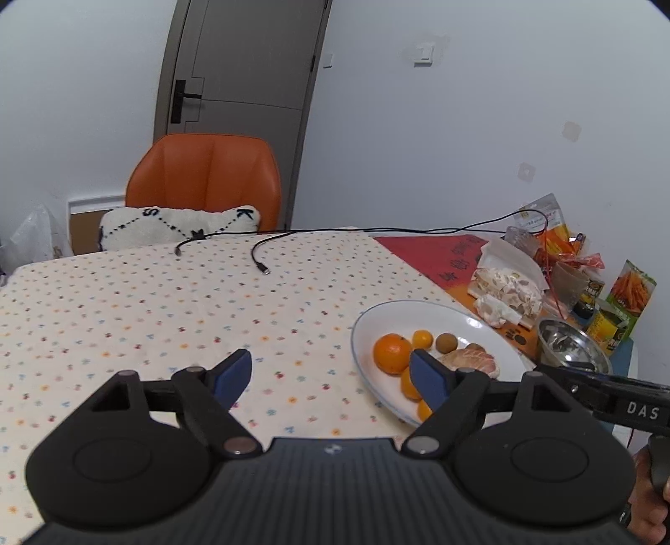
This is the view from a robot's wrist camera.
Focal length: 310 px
**Question:** Find the depth of the spot at pixel (271, 236).
(a) 41 centimetres (b) 20 centimetres (c) 29 centimetres (d) 59 centimetres
**Answer:** (d) 59 centimetres

**Question:** which is nearer, the spot at pixel (359, 77) or the dotted bench near (168, 301)
(a) the spot at pixel (359, 77) (b) the dotted bench near (168, 301)
**Answer:** (b) the dotted bench near (168, 301)

**Question:** Which is the more faraway one, the spot at pixel (574, 270) or the spot at pixel (139, 50)?
(a) the spot at pixel (574, 270) (b) the spot at pixel (139, 50)
**Answer:** (b) the spot at pixel (139, 50)

**Question:** Tell me how far into the scene the spot at pixel (576, 229) sits, measured from the camera.
(a) 66 centimetres (b) 35 centimetres
**Answer:** (a) 66 centimetres

**Question:** Please report the distance between the lens and the spot at pixel (300, 19).
(a) 219 centimetres (b) 81 centimetres (c) 49 centimetres (d) 133 centimetres
**Answer:** (d) 133 centimetres

**Question:** How far away from the viewer does the spot at pixel (114, 223) sit?
(a) 42 centimetres (b) 69 centimetres (c) 15 centimetres (d) 25 centimetres
**Answer:** (b) 69 centimetres

